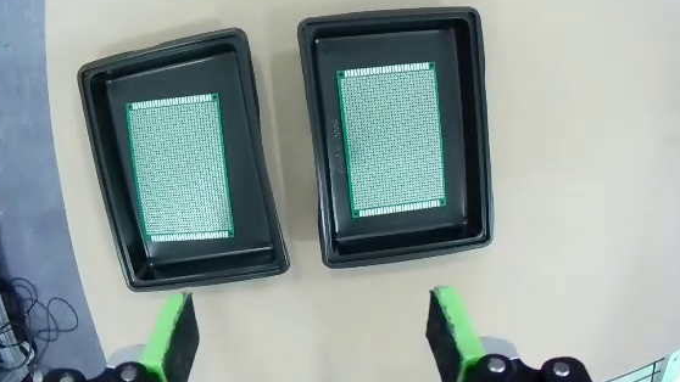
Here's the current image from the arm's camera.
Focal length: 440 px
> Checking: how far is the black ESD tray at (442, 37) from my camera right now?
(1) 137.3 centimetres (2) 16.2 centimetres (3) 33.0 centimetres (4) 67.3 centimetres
(3) 33.0 centimetres
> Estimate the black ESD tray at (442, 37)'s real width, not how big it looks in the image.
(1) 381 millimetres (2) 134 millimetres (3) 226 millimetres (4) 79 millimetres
(2) 134 millimetres
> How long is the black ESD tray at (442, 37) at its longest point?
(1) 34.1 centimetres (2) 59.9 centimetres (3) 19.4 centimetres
(3) 19.4 centimetres
